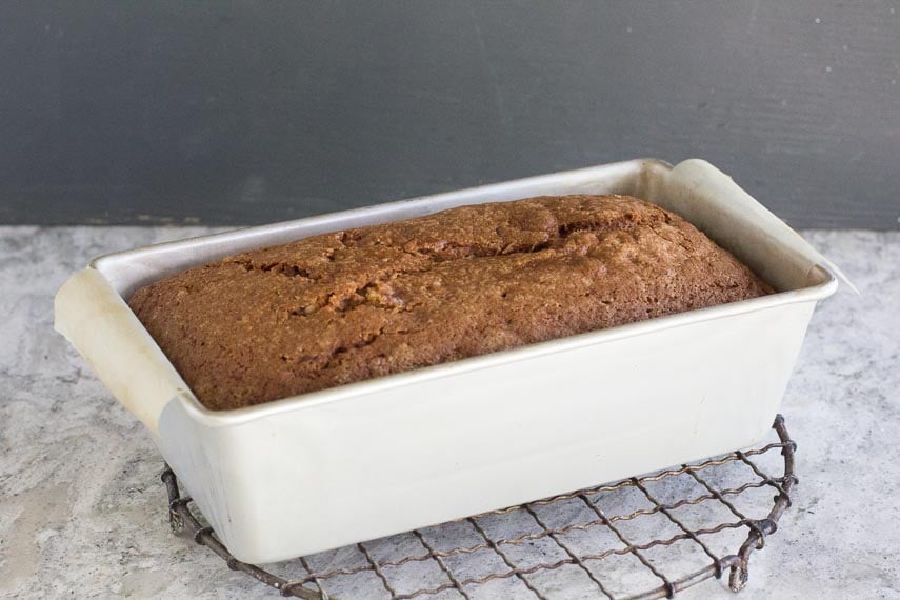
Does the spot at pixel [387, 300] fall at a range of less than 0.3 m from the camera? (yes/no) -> no
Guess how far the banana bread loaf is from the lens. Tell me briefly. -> Looks like 0.584 m.
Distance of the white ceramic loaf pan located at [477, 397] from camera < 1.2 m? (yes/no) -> yes
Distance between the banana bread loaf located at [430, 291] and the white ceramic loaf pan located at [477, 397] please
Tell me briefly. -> About 0.053 m, straight-line.
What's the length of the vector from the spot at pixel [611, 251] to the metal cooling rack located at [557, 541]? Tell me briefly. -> Around 0.106 m.
